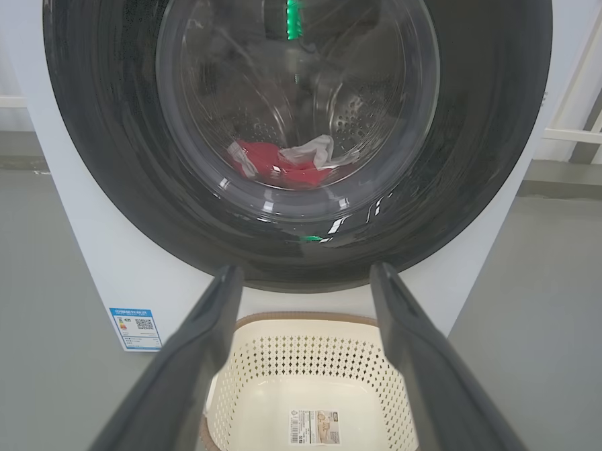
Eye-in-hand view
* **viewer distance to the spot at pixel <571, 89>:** 112.5 cm
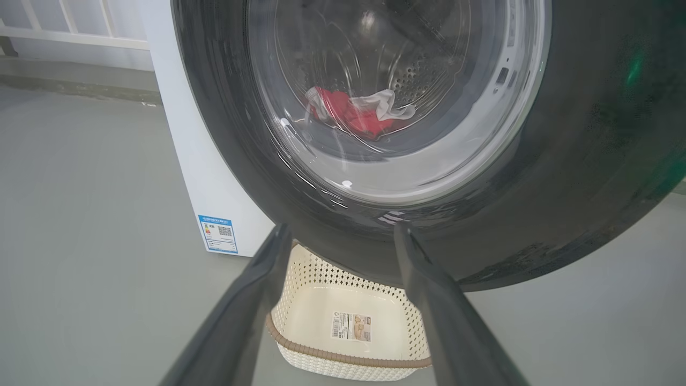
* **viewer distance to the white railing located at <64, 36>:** 89.1 cm
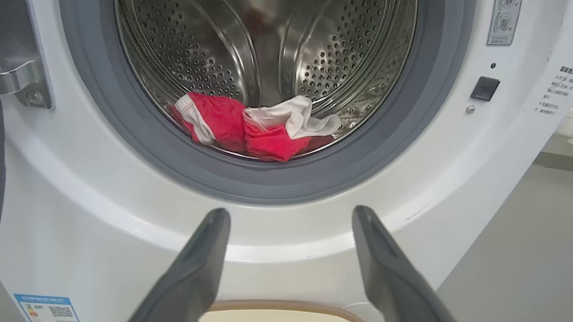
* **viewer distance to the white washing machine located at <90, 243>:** 32.6 cm
